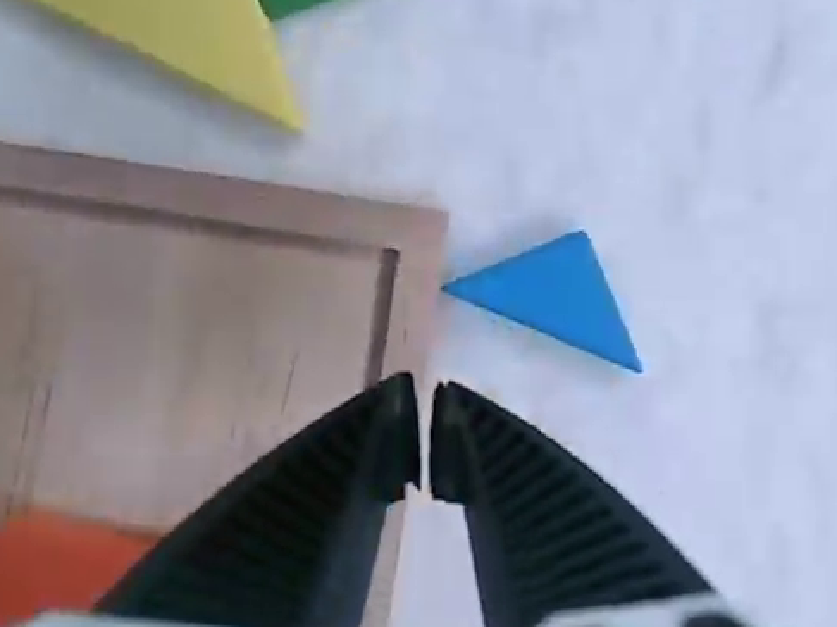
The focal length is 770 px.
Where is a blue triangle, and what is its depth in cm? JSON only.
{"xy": [553, 298], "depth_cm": 17.2}
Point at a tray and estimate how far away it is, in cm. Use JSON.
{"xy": [186, 183], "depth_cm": 17.8}
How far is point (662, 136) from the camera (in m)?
0.18
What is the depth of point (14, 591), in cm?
16.2
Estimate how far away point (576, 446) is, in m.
0.18
